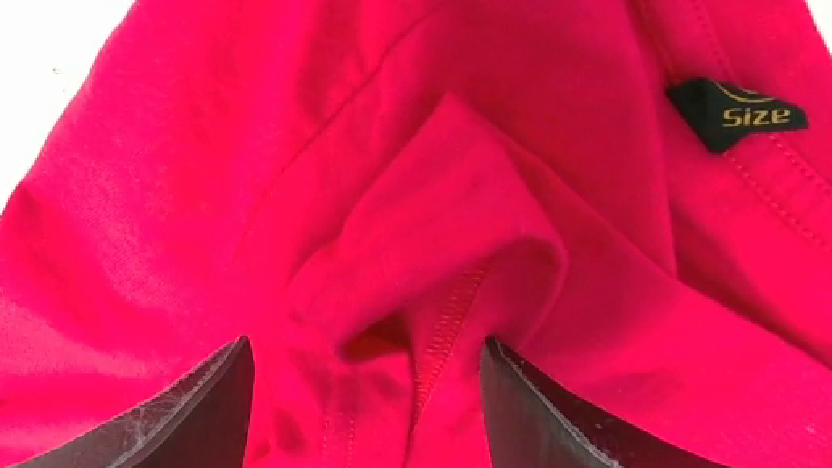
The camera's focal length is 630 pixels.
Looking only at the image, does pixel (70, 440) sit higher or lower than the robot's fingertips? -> lower
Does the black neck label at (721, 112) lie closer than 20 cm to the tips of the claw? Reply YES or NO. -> YES
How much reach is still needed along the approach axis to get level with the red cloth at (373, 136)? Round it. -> 3 cm
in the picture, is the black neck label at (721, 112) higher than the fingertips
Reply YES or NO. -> YES
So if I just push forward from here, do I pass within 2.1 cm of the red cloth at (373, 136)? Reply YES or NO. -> NO
